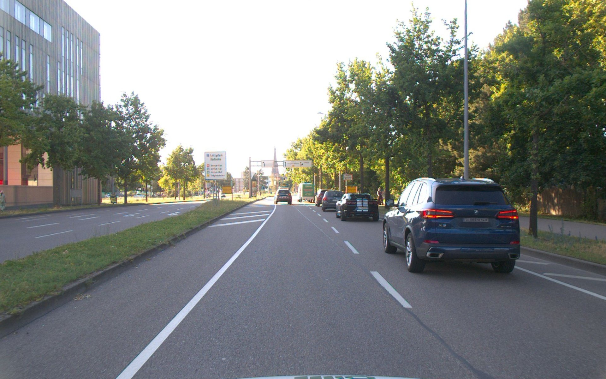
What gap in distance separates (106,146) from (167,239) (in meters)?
43.3

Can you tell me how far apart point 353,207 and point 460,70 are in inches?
306

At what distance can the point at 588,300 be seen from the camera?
719 centimetres

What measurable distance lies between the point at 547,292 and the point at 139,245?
27.2ft

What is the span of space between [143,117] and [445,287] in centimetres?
6200

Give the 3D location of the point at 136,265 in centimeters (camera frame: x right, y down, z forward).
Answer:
(-337, 148, 999)

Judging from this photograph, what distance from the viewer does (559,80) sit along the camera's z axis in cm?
1337

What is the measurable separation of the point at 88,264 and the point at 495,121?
23.0 meters

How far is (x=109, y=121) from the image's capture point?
53.8 m

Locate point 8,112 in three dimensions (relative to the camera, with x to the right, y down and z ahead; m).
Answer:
(-19.26, -4.50, 32.80)

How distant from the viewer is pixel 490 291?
7.81m

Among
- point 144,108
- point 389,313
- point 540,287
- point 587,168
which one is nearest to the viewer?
point 389,313

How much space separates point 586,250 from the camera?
39.0ft

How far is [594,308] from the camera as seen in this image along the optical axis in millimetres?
6778

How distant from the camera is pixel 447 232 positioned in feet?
27.6

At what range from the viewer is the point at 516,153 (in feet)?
87.7

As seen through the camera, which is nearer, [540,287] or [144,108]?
[540,287]

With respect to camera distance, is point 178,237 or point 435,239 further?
point 178,237

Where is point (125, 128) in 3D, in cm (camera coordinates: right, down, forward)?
(-1967, -598, 5488)

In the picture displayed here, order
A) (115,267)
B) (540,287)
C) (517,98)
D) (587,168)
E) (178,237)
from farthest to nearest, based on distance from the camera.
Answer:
1. (587,168)
2. (517,98)
3. (178,237)
4. (115,267)
5. (540,287)

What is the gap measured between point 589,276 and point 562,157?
1492 centimetres

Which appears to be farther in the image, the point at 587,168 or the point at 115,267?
the point at 587,168

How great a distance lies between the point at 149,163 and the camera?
64.3 meters
